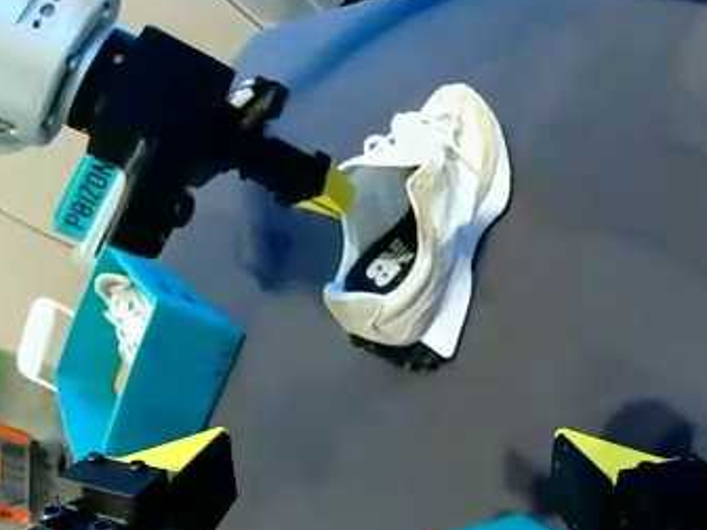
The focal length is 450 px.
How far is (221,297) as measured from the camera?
26.03 inches

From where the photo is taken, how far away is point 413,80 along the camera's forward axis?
57.4 cm

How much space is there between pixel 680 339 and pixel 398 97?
1.524 ft

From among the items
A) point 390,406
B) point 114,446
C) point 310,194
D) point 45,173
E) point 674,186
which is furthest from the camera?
point 45,173

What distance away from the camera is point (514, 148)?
42.7 cm

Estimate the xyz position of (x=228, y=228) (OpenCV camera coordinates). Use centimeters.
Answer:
(-21.1, -6.2, 72.8)

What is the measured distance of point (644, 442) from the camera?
9.93 inches

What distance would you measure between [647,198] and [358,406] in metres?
0.335

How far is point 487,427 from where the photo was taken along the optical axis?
0.338 meters

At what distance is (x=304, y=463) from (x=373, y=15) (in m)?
0.737

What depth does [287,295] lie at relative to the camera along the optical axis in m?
0.562

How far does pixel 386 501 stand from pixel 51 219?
8.184 ft

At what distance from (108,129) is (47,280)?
2.608 metres

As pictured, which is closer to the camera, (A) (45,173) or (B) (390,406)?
(B) (390,406)

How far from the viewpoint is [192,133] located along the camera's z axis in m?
0.212

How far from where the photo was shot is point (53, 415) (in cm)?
330.2

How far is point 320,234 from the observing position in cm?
56.6

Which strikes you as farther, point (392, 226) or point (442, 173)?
point (392, 226)

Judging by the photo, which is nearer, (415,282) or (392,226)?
(415,282)

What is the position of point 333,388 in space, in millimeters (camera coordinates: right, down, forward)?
(-22, 130, 457)

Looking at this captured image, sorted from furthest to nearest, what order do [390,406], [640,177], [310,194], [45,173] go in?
[45,173] > [390,406] > [640,177] > [310,194]

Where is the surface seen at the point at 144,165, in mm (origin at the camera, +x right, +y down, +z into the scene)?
(-103, -48, 197)

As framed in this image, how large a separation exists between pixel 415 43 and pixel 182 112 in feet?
1.671
